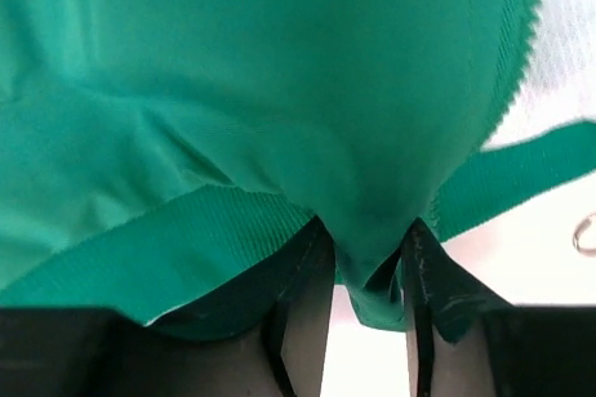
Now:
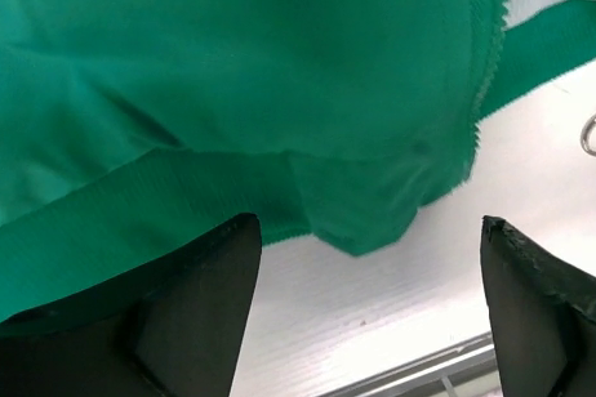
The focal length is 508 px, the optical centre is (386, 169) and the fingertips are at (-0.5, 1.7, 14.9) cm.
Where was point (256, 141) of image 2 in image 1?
[294, 191]
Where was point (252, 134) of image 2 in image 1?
[291, 185]
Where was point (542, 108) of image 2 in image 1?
[538, 206]
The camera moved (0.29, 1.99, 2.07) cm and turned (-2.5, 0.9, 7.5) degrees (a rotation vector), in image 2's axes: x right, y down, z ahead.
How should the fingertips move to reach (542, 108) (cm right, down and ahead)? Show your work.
Same point in image 1: (538, 206)
Lens distortion: small
Without the rotation = (538, 206) rotated by (2.5, -0.9, -7.5) degrees = (531, 164)
Shift in y = 164 - 108 = 56 px
Pixels from centre = 164 - 169 = -5 px
Depth = (focal length * move down - pixels from centre * move ahead) / shift = (508 * 1.99 - (-5) * 2.07) / 56 = (1010.92 - (-10.35)) / 56 = 1021.27 / 56 = 18.2 cm
Right of the camera = (x - centre x) * depth / focal length = (542 - 386) * 18.2 / 508 = 5.6 cm
Down from the camera = (y - centre y) * depth / focal length = (108 - 169) * 18.2 / 508 = -2.2 cm
Offset = (right, down, depth) - fingertips = (5.6, -2.2, 18.2) - (-0.5, 1.7, 14.9) = (6.1, -3.9, 3.3) cm
If I closed now, would that point be between the fingertips? no
